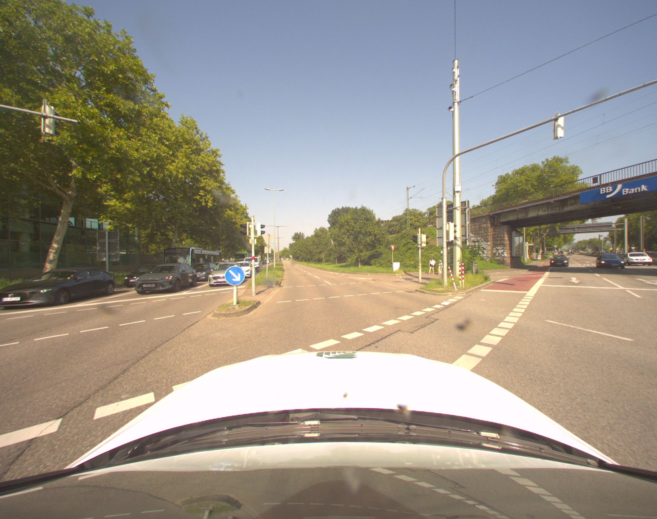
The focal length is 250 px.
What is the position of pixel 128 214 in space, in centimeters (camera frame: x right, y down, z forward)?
(-1939, -405, 2330)

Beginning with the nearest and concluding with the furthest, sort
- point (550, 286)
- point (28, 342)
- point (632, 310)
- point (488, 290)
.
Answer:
point (28, 342) → point (632, 310) → point (488, 290) → point (550, 286)

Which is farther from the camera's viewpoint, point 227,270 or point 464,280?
point 464,280

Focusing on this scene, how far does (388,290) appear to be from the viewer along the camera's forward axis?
40.6 ft

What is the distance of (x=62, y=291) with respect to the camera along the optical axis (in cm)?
994

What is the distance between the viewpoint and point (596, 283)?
43.2ft

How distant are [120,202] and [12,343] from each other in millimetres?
28920

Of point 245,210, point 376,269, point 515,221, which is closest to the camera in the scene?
point 376,269

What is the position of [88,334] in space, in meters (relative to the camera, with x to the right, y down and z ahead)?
(-5.48, 1.69, 5.51)

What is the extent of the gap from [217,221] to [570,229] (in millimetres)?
67540

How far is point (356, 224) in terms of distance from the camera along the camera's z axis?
3443 centimetres

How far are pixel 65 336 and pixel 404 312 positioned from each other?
8.10 m

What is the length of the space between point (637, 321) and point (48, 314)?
1640 centimetres

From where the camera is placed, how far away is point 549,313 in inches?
261

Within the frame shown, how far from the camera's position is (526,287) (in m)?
11.8

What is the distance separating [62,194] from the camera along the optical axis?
1397cm

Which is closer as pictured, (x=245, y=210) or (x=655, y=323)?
(x=655, y=323)

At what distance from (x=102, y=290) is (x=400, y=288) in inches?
593

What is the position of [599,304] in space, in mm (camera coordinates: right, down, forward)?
(8300, 1417, 7657)

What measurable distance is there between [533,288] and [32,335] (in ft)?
57.3

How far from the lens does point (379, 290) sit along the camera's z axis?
12228 millimetres

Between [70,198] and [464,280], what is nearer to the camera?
[464,280]

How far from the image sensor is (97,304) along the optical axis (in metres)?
9.79
